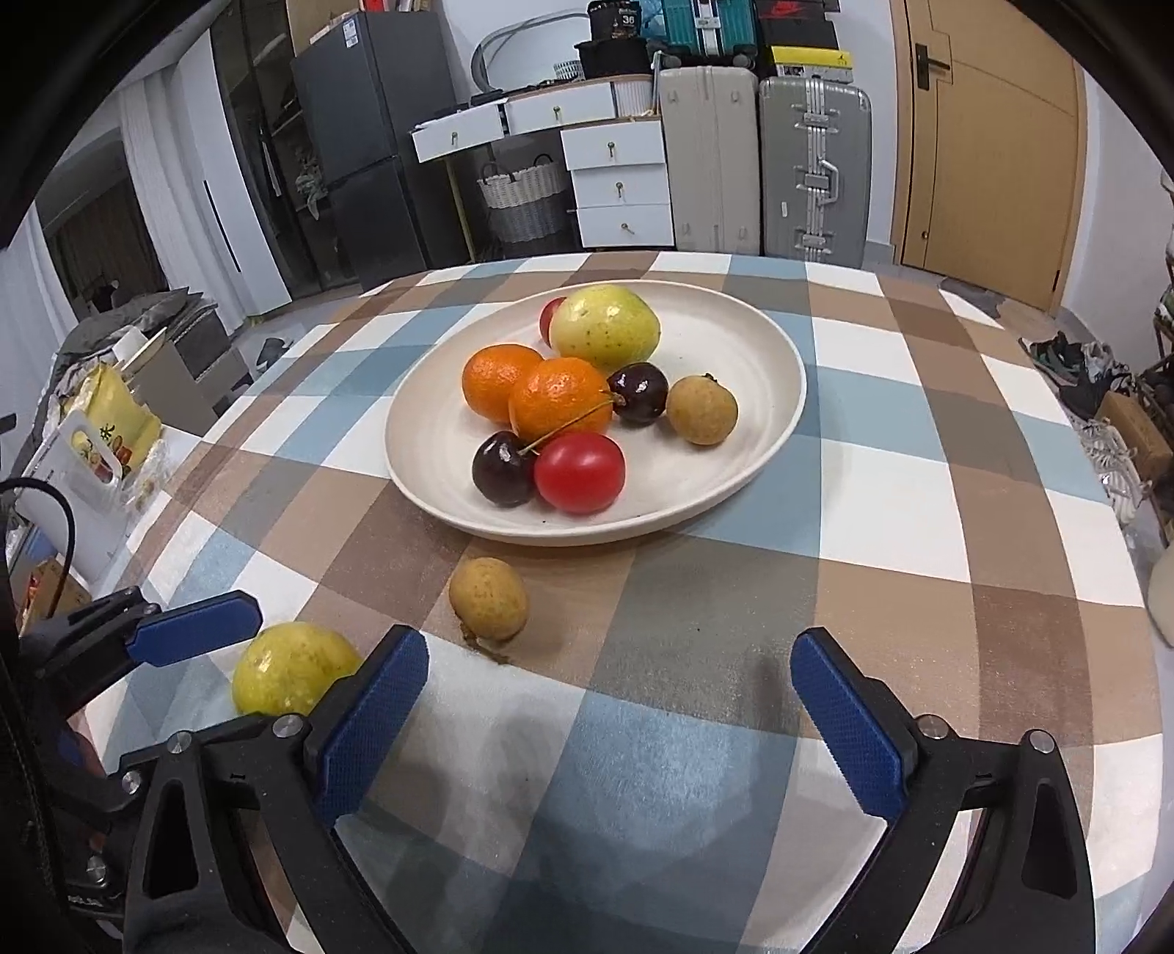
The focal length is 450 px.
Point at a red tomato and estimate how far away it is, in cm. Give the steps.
Pixel: (580, 468)
Edges: (533, 473), (625, 473)
Size in the image = 625 − 533 = 92 px
Actual size ≈ 3.4 cm
Depth = focal length × actual size ÷ size in the image = 450 × 3.4 ÷ 92 = 16.6 cm
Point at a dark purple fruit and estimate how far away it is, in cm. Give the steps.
Pixel: (637, 385)
Edges: (633, 363), (647, 424)
Size in the image = √((647 − 633)² + (424 − 363)²) = 63 px
Actual size ≈ 2.9 cm
Depth = focal length × actual size ÷ size in the image = 450 × 2.9 ÷ 63 = 20.7 cm
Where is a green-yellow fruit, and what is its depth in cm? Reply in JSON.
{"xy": [605, 326], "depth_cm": 20.2}
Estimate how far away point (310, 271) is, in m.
2.123
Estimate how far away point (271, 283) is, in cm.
220.3
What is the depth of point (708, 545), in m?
0.168
